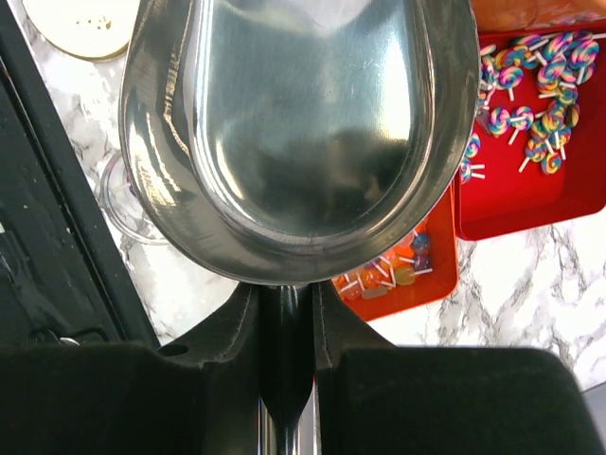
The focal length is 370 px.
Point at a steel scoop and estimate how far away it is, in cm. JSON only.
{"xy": [295, 132], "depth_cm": 14.0}
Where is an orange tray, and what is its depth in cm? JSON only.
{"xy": [432, 286], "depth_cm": 39.0}
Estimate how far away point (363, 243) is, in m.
0.122
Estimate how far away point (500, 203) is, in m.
0.422
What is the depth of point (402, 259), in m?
0.401
